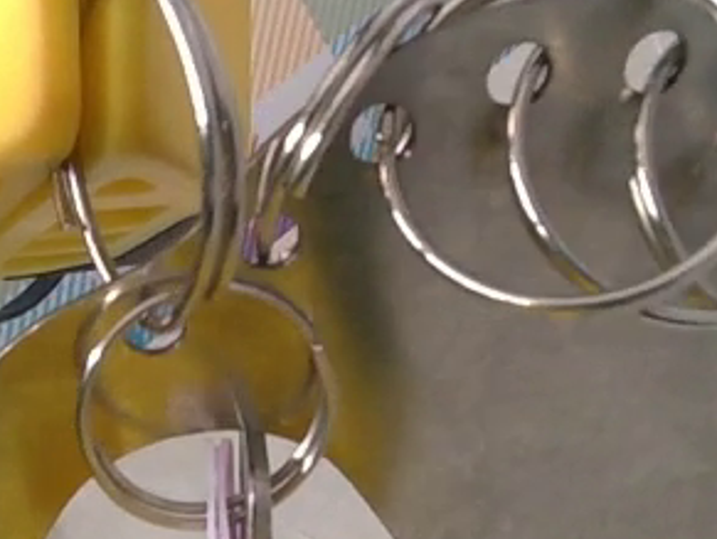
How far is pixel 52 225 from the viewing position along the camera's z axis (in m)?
0.073

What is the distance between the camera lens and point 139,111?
2.41 inches

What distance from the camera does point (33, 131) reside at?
2.34 inches

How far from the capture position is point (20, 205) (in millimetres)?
68

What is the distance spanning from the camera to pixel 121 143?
0.062m

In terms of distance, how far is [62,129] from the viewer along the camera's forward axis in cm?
6.0

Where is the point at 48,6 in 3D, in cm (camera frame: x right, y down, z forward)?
(-1.9, -1.6, 5.7)

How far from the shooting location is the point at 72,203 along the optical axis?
6.6cm

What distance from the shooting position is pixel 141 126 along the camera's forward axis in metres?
0.062

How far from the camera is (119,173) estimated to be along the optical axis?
64 mm
